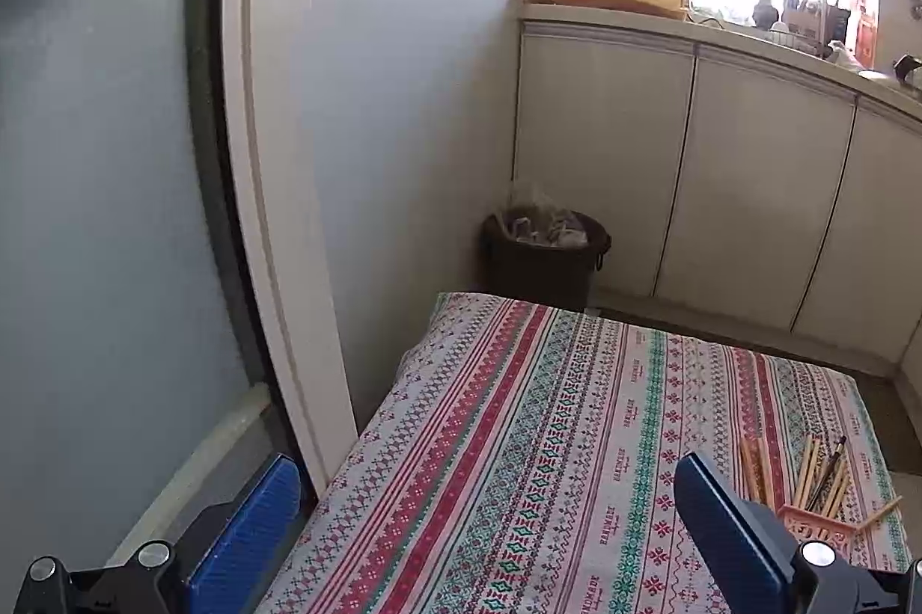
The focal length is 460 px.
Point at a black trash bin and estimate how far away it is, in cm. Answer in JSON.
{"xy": [528, 271], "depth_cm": 91.0}
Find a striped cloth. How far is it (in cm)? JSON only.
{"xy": [495, 606], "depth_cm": 29.7}
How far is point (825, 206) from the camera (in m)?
0.842
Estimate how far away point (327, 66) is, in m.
0.394
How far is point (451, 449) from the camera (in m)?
0.421
